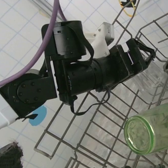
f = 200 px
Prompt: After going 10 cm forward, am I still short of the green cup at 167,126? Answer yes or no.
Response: yes

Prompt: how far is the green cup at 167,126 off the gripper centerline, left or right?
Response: From here, 3.1 in to the right.

